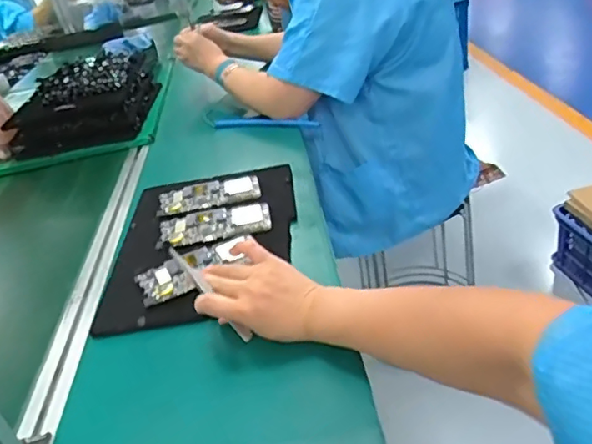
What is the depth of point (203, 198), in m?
0.829
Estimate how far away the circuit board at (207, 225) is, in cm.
75.7
